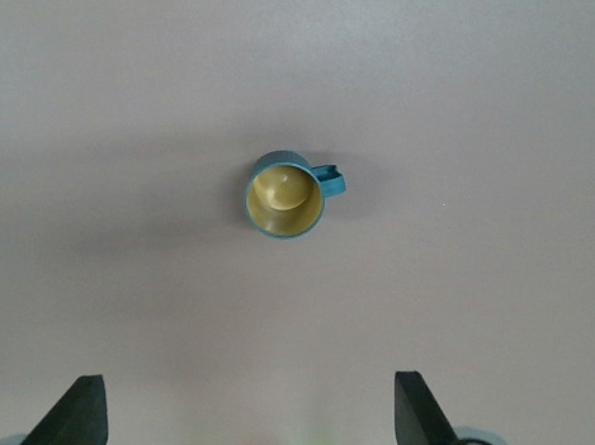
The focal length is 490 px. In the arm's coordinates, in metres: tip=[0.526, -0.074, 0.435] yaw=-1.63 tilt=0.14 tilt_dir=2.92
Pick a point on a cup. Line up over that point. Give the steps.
Cup: at (287, 192)
Spot straight below the gripper: (278, 160)
Error right in the image ≈ 0.009 m
Error up in the image ≈ -0.038 m
Image right, in the arm's axes = (cos(yaw), sin(yaw)) = (cos(-1.63), sin(-1.63)) = (-0.059, -0.998)
Image up, in the arm's axes = (-sin(yaw), cos(yaw)) = (0.998, -0.059)
Move = error right × image right + error up × image up = 0.009 × (-0.059, -0.998) + (-0.038) × (0.998, -0.059) = (-0.038, -0.007) m
Goal = tip + move = (0.526, -0.074) + (-0.038, -0.007) = (0.488, -0.081) m
Distance to move = √((-0.038)² + (-0.007)²) = 0.039 m
Lined up before moving (within 0.02 m)? 0.039 ≥ 0.02, so no
